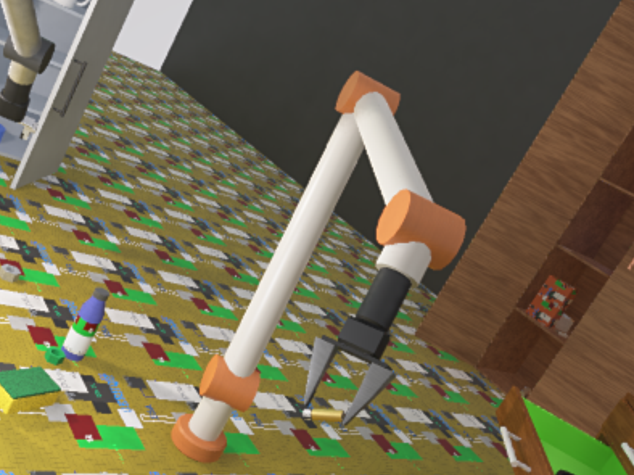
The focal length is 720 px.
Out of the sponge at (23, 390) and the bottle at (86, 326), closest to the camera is the sponge.
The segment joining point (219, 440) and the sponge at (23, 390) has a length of 0.37 m.
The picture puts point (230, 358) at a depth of 1.29 m.
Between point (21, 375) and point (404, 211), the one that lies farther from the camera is point (21, 375).
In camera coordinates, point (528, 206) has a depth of 2.63 m.
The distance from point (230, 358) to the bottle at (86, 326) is 0.30 m.
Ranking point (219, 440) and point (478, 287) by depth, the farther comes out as point (478, 287).
